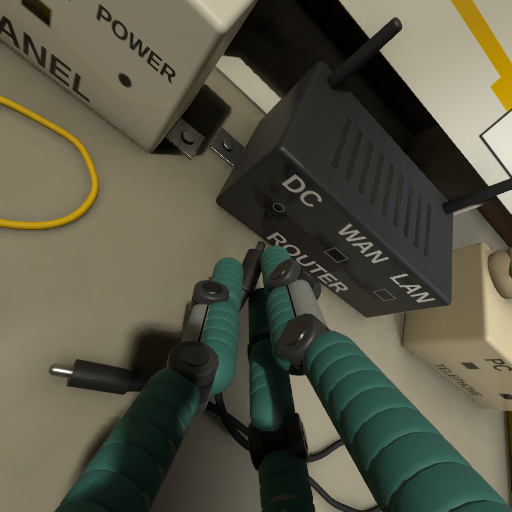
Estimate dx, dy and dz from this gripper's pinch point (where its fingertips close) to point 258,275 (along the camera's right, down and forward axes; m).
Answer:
(0.001, -0.005, 0.014)

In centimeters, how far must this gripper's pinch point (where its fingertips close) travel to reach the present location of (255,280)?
1.2

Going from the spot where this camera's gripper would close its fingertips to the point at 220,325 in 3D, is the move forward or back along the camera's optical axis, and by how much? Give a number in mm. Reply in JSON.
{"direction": "back", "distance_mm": 52}

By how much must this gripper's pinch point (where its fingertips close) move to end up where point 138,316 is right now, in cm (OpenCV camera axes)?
(-6.5, 1.8, 1.3)

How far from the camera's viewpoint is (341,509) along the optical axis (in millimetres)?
216

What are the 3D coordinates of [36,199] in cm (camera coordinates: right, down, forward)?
(-11.2, -2.9, 16.6)

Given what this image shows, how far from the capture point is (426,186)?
0.26m

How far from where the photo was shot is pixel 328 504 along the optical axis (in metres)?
0.21

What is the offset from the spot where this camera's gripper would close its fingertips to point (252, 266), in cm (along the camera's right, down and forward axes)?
(-0.2, -1.0, 1.3)

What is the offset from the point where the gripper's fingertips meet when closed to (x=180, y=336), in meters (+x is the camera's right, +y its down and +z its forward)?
(-0.044, 0.031, 0.023)

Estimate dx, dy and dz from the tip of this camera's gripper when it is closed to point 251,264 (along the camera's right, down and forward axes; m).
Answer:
(-0.003, -0.011, 0.013)

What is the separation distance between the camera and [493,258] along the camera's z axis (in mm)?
287

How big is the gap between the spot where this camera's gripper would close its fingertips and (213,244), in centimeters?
6.5

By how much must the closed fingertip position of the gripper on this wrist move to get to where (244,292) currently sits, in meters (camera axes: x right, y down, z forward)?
(-0.006, 0.004, 0.007)

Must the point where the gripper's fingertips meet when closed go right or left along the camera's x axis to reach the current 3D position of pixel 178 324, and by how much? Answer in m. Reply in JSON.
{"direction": "left", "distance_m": 0.045}

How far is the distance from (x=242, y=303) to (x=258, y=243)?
39 millimetres

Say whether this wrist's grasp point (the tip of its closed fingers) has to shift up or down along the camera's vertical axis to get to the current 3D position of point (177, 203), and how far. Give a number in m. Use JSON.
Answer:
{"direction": "up", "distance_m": 0.050}

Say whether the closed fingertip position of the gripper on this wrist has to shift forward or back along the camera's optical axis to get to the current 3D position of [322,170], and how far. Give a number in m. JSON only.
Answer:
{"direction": "forward", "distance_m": 0.020}
